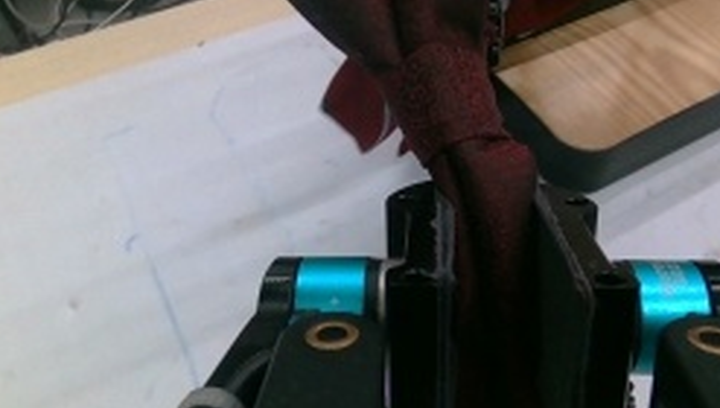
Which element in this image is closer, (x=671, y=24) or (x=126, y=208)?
(x=126, y=208)

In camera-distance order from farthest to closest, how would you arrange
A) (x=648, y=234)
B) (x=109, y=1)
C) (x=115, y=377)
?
(x=109, y=1) → (x=648, y=234) → (x=115, y=377)

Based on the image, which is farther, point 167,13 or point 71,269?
point 167,13

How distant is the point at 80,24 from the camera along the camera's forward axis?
142.4 centimetres

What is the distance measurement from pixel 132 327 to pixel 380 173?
122 mm

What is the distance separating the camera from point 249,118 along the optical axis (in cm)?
32.0

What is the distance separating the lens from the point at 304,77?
0.338 metres

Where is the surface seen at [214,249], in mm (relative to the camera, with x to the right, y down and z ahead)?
(-60, 19, 273)

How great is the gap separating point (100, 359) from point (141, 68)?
0.167 m

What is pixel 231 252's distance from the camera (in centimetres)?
27.2

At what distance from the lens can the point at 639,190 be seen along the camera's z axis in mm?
279

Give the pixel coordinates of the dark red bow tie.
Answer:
(435, 33)

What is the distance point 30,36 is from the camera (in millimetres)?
1376

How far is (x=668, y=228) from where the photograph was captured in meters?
0.265

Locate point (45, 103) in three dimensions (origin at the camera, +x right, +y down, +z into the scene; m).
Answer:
(-0.157, -0.051, 0.334)

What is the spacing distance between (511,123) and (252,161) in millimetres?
122

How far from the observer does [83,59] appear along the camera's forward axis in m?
0.382

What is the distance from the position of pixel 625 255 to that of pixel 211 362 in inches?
6.79
